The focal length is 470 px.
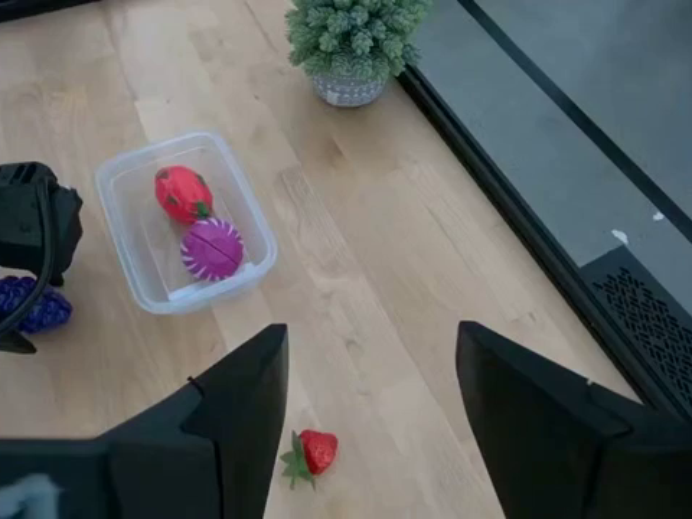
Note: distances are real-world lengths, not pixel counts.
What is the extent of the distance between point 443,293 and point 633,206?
1.44 meters

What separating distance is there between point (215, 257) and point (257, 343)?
31.3 cm

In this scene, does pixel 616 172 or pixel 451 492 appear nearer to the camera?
pixel 451 492

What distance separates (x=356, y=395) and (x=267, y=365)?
1.041ft

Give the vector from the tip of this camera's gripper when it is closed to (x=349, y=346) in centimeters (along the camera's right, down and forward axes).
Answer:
(-0.3, 5.6, 29.4)

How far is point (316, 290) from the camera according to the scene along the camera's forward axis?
428 mm

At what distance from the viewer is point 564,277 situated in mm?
439

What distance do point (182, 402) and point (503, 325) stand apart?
39.4cm

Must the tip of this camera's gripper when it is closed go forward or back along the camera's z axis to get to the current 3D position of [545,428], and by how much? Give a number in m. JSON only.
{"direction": "back", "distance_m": 0.038}

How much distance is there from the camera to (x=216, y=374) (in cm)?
7.7

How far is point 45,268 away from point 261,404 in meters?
0.27

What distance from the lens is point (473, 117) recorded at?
1736 millimetres

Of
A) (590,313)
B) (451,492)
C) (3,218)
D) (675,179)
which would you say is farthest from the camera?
(675,179)

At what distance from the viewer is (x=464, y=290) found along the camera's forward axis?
0.44 m

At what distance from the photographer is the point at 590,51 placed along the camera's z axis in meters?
1.98

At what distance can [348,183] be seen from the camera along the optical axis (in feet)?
1.61

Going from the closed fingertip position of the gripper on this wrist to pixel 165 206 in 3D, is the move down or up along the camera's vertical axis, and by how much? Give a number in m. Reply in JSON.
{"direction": "up", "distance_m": 0.068}

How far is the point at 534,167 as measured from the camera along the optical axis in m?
1.63

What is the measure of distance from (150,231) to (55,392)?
0.16 metres

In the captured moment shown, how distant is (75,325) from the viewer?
0.40 metres

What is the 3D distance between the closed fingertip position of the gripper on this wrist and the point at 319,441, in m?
0.26

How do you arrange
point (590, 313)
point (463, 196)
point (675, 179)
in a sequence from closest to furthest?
point (590, 313), point (463, 196), point (675, 179)

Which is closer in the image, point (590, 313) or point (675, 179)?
point (590, 313)

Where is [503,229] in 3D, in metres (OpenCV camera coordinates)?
(0.157, -0.029, 0.474)

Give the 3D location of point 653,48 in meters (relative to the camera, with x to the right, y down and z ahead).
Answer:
(1.293, -0.889, 2.012)

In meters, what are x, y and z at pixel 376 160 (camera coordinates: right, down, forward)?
(0.033, -0.106, 0.508)

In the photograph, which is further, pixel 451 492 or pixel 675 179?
pixel 675 179
